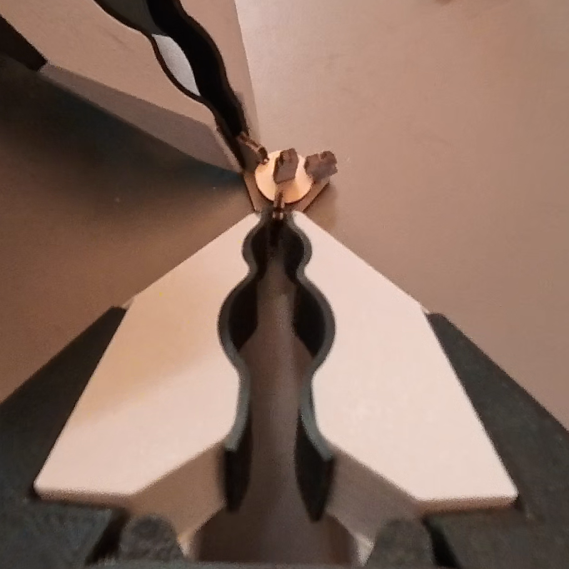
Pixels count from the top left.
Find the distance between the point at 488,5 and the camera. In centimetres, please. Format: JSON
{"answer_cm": 18.1}
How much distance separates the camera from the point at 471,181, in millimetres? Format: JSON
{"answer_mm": 167}
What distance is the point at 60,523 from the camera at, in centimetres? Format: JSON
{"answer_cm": 6.2}
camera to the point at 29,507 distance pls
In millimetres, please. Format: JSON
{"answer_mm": 64}
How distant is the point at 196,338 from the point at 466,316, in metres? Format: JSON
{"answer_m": 0.100}
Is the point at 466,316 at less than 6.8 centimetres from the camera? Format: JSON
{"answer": false}
